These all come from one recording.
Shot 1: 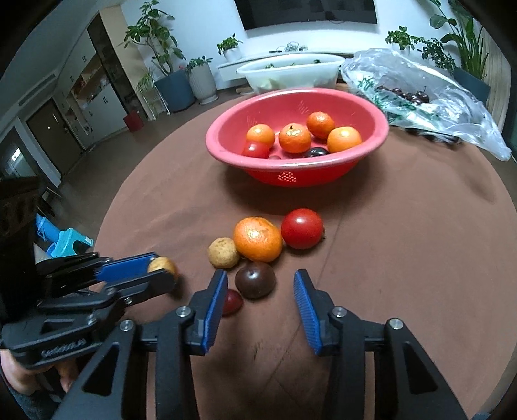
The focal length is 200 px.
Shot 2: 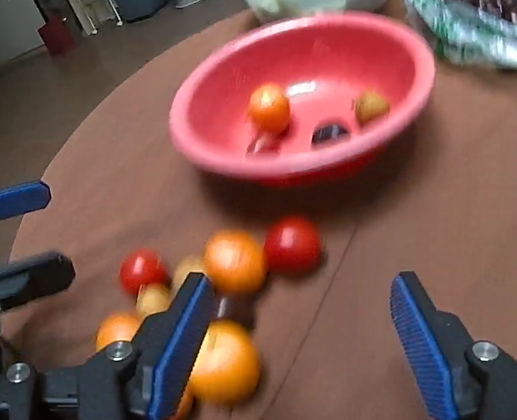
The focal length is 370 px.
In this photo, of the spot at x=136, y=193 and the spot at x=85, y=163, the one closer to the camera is the spot at x=136, y=193.
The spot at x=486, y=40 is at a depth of 231 mm.
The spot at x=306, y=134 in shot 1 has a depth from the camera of 204 mm.
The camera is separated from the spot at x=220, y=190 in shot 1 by 219 mm.
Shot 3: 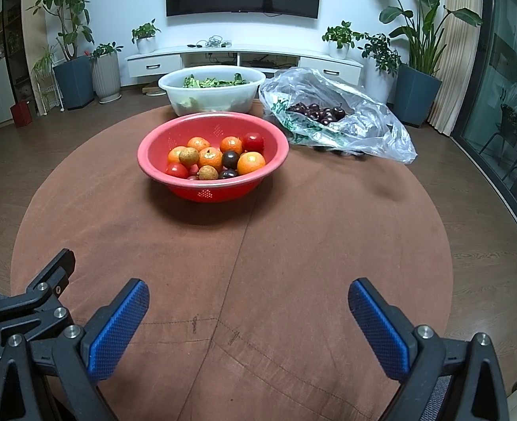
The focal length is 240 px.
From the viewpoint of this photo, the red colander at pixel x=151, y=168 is 250 mm away.
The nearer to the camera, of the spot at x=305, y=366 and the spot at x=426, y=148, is the spot at x=305, y=366.
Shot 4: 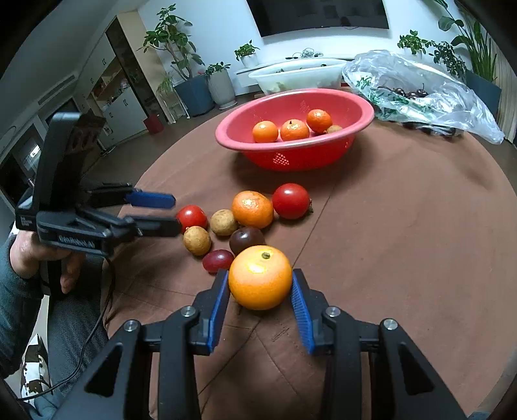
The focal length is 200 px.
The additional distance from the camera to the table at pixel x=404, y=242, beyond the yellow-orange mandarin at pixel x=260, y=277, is 28 mm.
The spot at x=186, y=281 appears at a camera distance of 165 mm.
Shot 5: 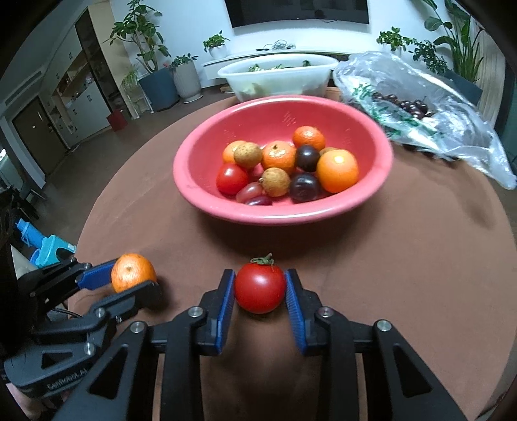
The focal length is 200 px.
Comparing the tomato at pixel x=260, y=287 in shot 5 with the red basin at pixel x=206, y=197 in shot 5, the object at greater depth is the red basin.
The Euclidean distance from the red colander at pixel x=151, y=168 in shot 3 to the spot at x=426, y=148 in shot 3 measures 2027 mm.
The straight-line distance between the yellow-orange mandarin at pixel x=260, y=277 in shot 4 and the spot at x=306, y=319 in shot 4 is 34 mm.
